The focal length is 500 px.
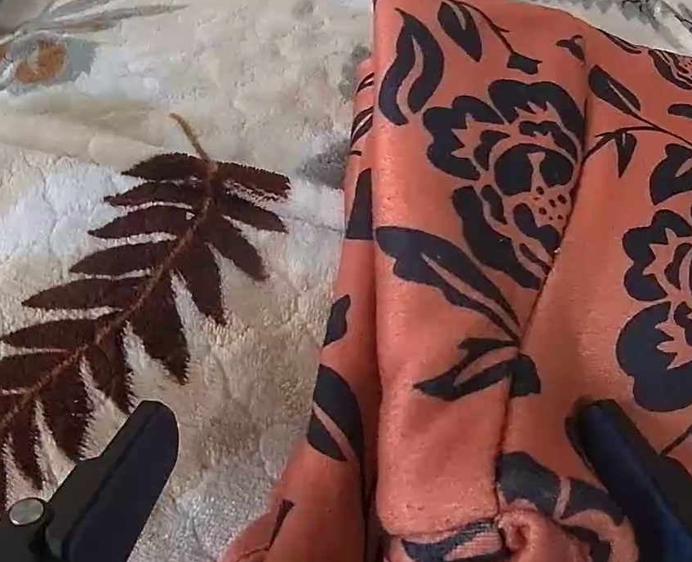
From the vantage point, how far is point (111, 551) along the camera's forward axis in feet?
0.249

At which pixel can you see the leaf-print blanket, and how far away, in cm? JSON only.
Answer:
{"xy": [63, 193], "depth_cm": 16.2}

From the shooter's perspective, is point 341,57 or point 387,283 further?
point 341,57

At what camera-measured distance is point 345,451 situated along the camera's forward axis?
0.317ft

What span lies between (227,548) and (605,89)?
17.9 cm

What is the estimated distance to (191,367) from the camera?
0.137m

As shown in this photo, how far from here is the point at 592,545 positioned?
70 millimetres

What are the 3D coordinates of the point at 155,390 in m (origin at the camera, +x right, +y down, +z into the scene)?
(-0.054, 0.031, 0.132)

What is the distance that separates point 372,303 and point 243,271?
0.057 meters

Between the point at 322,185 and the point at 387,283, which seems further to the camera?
the point at 322,185

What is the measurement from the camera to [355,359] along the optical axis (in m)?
0.105

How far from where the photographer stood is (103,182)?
0.541 ft

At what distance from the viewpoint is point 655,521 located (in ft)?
0.220

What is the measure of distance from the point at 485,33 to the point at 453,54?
0.020m

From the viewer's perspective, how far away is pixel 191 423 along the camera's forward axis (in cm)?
12.9

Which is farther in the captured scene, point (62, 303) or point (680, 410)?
point (62, 303)

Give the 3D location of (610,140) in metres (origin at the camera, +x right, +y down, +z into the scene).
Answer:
(0.078, -0.041, 0.129)

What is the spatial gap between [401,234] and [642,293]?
6.1 cm

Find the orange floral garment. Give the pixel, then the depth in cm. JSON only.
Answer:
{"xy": [642, 236], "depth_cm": 11.2}
